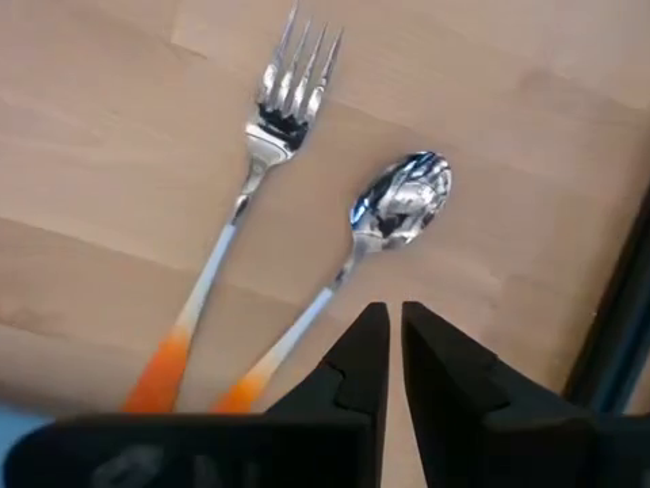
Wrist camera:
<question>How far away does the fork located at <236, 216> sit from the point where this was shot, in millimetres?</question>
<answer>207mm</answer>
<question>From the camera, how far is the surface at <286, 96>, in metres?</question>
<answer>0.199m</answer>
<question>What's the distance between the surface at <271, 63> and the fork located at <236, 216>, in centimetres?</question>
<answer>7.1cm</answer>
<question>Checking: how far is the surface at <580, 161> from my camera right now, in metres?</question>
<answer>0.208m</answer>
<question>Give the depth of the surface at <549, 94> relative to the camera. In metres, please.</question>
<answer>0.202m</answer>
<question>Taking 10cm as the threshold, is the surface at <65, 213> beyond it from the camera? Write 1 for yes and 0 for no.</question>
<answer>1</answer>
